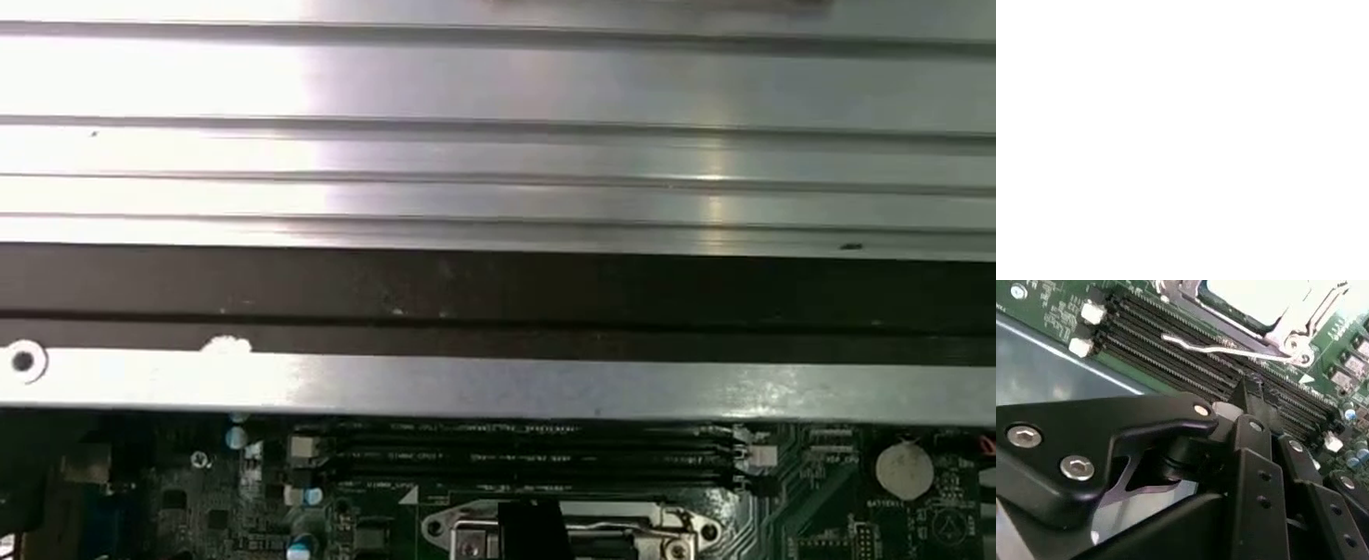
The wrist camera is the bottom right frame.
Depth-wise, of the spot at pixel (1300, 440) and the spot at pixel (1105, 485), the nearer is the spot at pixel (1105, 485).
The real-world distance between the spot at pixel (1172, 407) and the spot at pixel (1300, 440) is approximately 138mm.
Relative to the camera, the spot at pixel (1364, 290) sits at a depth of 169mm.
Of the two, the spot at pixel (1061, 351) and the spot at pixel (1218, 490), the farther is the spot at pixel (1061, 351).
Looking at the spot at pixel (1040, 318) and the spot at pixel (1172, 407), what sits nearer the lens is the spot at pixel (1172, 407).
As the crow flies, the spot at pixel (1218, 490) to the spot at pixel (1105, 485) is 33mm.
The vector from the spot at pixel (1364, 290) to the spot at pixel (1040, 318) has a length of 167mm.
